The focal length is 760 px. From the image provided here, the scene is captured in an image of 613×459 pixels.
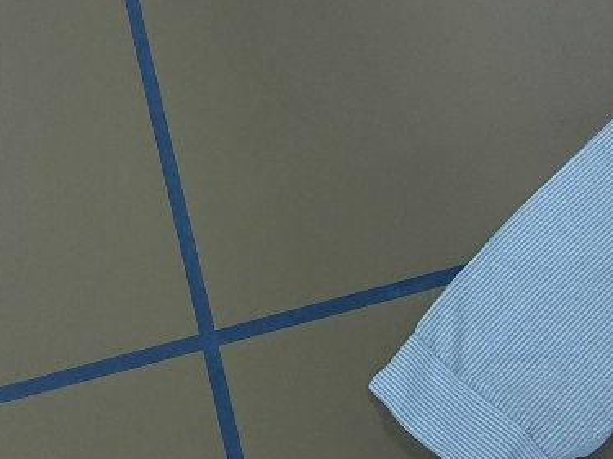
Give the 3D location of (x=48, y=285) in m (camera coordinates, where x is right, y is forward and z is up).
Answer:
(-0.165, 0.484, -0.036)

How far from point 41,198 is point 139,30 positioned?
0.446 ft

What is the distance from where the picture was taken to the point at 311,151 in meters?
0.502

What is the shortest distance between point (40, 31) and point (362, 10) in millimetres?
227

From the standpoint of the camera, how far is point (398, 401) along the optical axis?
1.493 feet

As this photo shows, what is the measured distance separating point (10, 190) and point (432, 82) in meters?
0.291

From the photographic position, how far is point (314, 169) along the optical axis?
0.499 metres

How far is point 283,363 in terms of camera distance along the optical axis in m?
0.469

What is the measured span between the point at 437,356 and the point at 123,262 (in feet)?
0.674

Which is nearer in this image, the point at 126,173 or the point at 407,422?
the point at 407,422

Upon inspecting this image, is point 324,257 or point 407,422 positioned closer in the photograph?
point 407,422

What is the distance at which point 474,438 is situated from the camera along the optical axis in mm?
444

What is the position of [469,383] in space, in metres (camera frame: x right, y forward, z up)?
(0.097, 0.459, -0.091)

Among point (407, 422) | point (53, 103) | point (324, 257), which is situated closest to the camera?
point (407, 422)

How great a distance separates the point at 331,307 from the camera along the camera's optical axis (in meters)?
0.477

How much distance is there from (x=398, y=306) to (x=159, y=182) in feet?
0.573

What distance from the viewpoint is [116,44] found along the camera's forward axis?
52.5cm

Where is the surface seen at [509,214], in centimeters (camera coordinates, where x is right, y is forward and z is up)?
(12.9, 48.9, 1.0)

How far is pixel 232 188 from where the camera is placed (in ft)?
1.630

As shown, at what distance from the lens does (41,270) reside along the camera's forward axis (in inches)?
19.16

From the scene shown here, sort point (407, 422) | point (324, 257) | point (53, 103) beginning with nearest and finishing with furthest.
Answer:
1. point (407, 422)
2. point (324, 257)
3. point (53, 103)

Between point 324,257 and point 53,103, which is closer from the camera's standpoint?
point 324,257

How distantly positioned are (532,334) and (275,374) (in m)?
0.158
